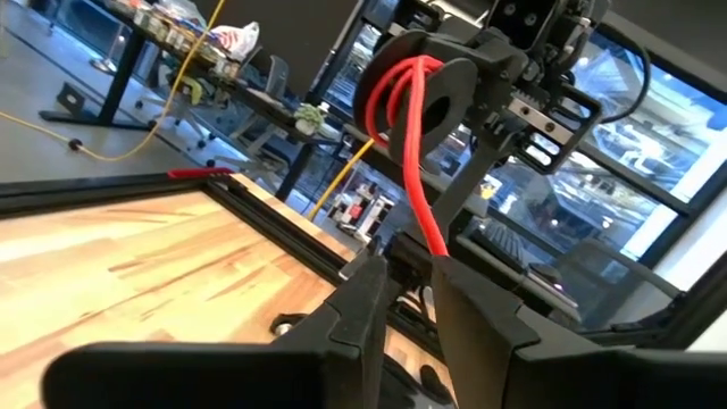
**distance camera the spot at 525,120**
258 mm

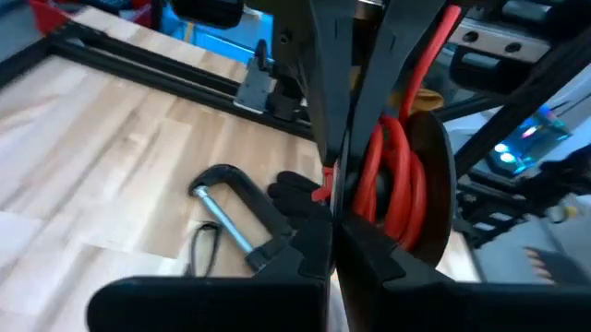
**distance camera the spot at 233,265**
338 mm

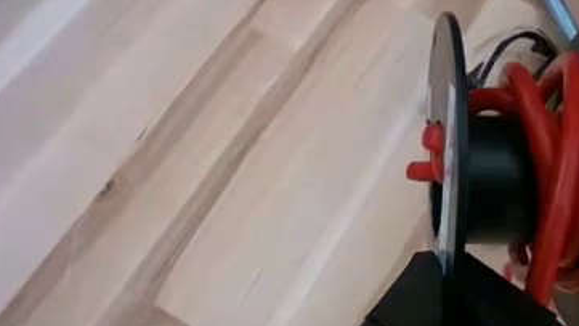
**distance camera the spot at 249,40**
349 mm

